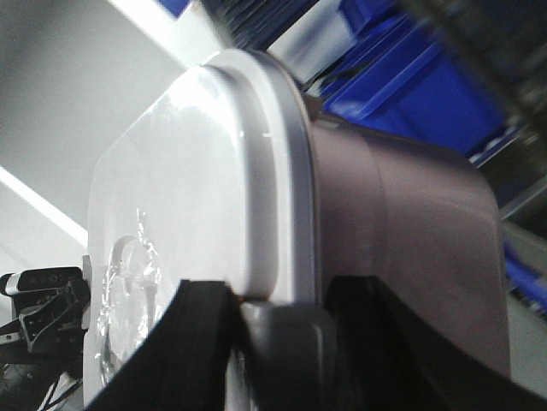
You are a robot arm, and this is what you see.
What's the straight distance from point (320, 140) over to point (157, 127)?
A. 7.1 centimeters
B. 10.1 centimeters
A
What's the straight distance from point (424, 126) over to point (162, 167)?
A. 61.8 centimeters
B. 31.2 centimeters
A
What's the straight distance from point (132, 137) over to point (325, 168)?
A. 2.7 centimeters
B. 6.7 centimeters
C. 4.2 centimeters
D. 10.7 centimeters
D
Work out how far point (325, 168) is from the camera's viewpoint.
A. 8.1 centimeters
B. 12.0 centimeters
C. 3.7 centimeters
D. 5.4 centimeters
B
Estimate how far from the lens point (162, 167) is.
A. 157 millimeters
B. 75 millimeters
A
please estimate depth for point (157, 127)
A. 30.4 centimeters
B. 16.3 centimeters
B
